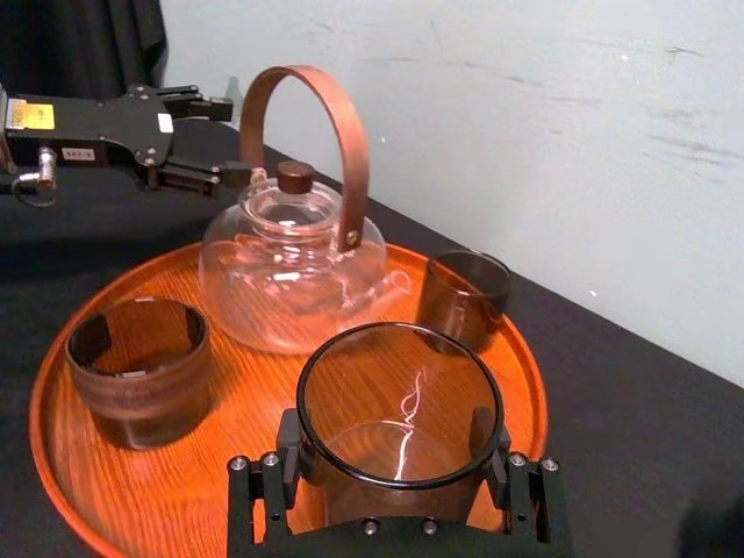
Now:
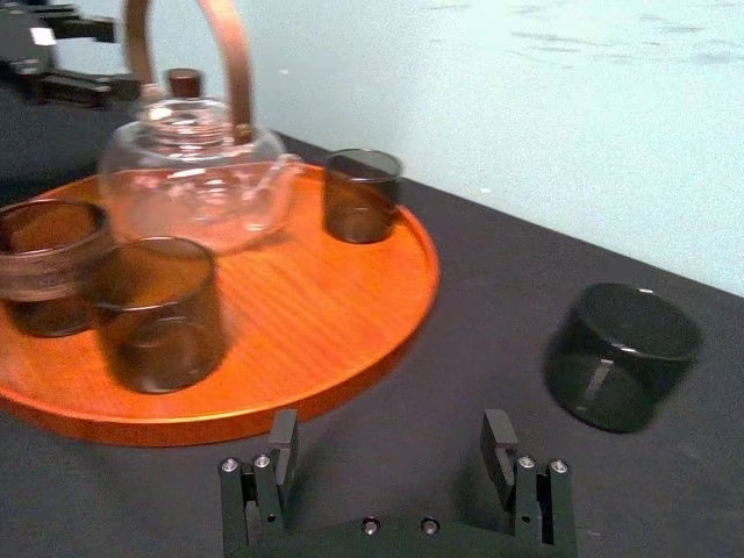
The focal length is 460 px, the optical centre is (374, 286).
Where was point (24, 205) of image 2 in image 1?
[126, 303]
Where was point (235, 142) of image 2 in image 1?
[342, 248]
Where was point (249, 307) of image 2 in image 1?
hidden
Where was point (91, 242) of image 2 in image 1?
[188, 363]
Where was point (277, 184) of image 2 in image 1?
[381, 296]
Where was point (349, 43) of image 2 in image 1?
[458, 121]
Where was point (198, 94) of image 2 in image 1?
[305, 191]
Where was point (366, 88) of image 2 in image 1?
[471, 168]
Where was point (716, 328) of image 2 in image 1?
out of view
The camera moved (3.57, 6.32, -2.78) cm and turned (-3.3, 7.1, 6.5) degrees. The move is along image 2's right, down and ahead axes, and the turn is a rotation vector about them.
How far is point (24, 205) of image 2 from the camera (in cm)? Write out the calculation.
In image 1: (126, 303)
Lens distortion: small
Corrected for the turn = (126, 303) rotated by (3.3, -7.1, -6.5) degrees = (50, 310)
Parallax in y = 310 - 205 = 105 px
Pixels from centre = 310 - 286 = 24 px
Depth = (focal length * move down - pixels from centre * move ahead) / parallax = (460 * 6.32 - 24 * (-2.78)) / 105 = (2907.2 - (-66.72)) / 105 = 2973.92 / 105 = 28.3 cm
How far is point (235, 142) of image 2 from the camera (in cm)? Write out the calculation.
In image 1: (342, 248)
Lens distortion: small
Corrected for the turn = (342, 248) rotated by (3.3, -7.1, -6.5) degrees = (278, 228)
Parallax in y = 228 - 142 = 86 px
Pixels from centre = 228 - 286 = -58 px
Depth = (focal length * move down - pixels from centre * move ahead) / parallax = (460 * 6.32 - (-58) * (-2.78)) / 86 = (2907.2 - 161.24) / 86 = 2745.96 / 86 = 31.9 cm
